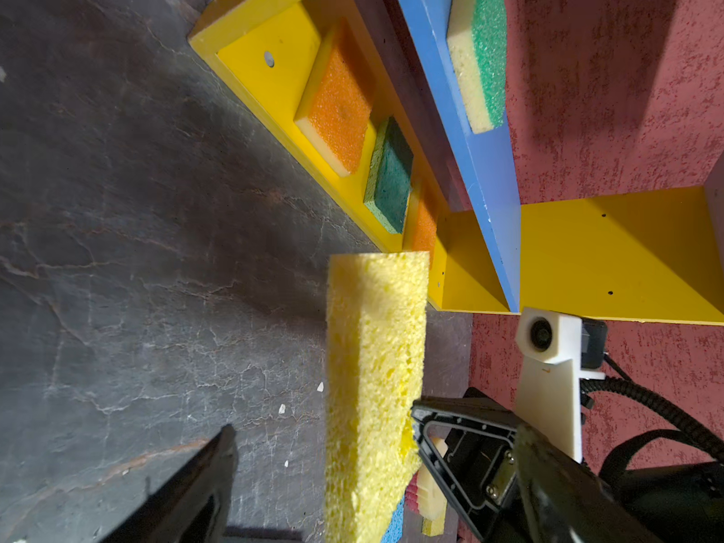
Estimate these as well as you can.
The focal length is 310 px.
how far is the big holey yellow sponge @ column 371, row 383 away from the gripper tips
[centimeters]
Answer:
2.7 centimeters away.
